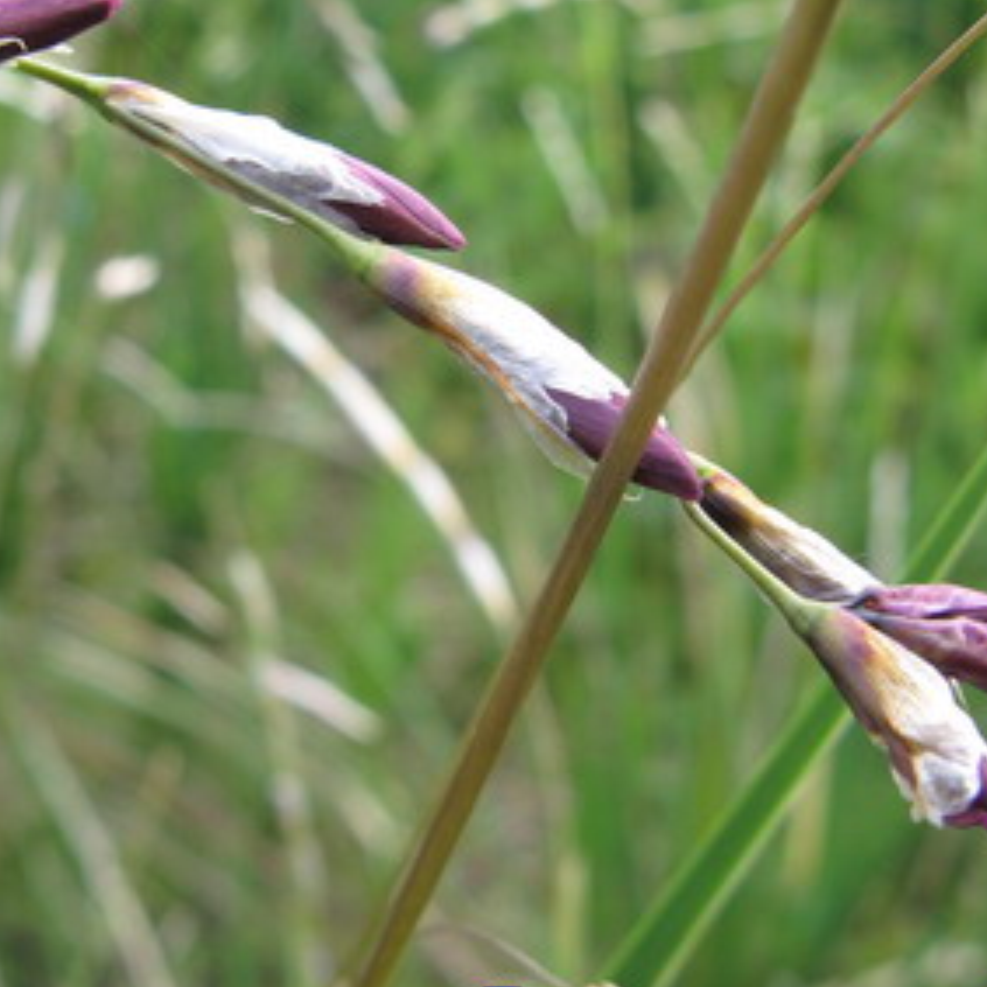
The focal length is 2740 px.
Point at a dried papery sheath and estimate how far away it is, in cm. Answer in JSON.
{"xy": [278, 166], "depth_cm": 15.6}
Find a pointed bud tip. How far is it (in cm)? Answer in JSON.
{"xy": [15, 15], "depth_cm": 16.0}
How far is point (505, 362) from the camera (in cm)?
15.3
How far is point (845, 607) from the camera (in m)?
0.151
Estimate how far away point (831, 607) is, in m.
0.151
